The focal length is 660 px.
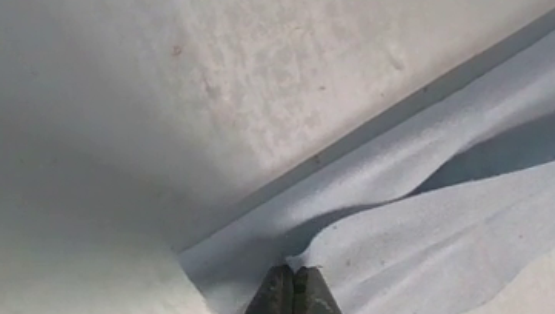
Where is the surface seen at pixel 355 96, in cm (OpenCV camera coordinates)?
(1.6, -1.2, 13.8)

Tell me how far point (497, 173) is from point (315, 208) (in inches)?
2.03

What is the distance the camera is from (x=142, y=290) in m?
0.140

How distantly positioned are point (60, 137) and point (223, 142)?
31 mm

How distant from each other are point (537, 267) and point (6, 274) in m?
0.153

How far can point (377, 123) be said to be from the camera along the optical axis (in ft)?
0.475

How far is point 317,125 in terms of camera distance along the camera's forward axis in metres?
0.138

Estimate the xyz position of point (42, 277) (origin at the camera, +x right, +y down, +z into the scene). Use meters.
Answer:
(-0.045, 0.023, 0.128)

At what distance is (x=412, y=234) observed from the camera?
0.164 metres

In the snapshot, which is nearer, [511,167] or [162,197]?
[162,197]

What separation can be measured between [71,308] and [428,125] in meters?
0.086

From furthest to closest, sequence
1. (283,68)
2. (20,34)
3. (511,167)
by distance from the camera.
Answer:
(511,167) > (283,68) > (20,34)

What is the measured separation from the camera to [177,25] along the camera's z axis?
115 mm

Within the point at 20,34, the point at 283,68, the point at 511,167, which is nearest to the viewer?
the point at 20,34

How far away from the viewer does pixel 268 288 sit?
12.6cm

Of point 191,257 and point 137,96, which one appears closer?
point 137,96

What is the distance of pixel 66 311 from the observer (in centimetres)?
13.4

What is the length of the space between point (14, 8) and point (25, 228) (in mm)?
40

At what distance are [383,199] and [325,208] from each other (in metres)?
0.016

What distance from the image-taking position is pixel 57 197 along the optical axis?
0.121m

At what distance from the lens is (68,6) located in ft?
0.347

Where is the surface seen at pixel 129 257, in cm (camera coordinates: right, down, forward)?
(-3.0, 2.1, 13.5)
